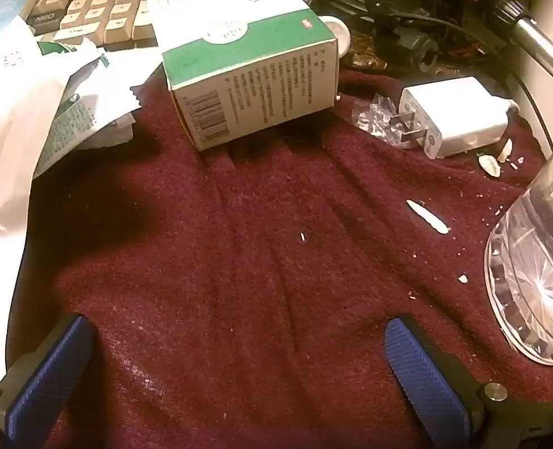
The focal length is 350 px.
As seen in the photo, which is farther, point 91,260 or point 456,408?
point 91,260

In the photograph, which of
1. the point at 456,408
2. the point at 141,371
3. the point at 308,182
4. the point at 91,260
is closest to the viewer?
the point at 456,408

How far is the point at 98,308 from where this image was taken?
4.25 inches

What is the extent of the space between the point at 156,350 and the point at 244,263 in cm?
4.3

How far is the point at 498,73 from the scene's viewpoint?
0.186 metres

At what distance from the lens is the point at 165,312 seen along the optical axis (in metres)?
0.110

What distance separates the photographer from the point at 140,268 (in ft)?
0.389

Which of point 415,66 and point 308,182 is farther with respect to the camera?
point 415,66

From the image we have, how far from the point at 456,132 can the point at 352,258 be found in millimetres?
89

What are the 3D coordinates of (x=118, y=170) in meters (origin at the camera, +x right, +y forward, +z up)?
(-0.070, 0.144, 0.024)

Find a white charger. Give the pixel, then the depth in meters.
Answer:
(451, 117), 0.159 meters

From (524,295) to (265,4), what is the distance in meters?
0.166

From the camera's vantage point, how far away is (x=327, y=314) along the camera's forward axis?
0.377ft

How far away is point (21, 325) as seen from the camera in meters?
0.100

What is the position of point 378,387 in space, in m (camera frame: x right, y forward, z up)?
(0.034, 0.101, -0.052)

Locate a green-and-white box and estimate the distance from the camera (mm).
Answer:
(245, 60), 122 mm

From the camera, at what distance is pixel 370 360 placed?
106 millimetres

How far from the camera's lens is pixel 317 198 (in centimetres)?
14.2

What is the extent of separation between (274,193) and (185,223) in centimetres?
3.8
